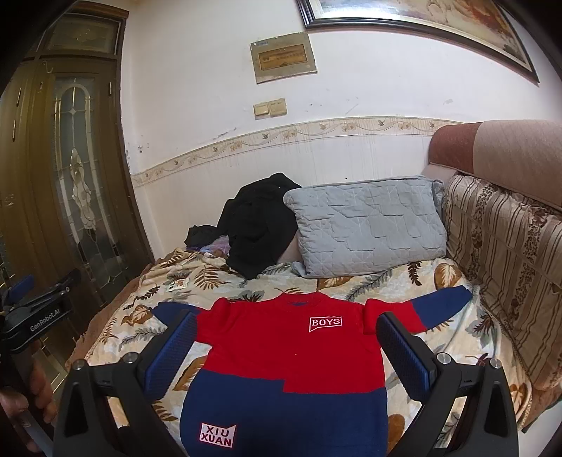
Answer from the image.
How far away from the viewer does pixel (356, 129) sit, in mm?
Estimated at 914 mm.
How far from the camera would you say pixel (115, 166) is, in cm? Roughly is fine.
Depth: 103 cm.
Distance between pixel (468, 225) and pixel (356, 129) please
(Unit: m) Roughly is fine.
Straight line: 0.69 m.
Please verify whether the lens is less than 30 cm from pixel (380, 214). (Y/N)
N
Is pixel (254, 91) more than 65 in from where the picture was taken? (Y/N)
N
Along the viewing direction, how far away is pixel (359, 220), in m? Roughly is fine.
It's roughly 0.72 m from the lens.
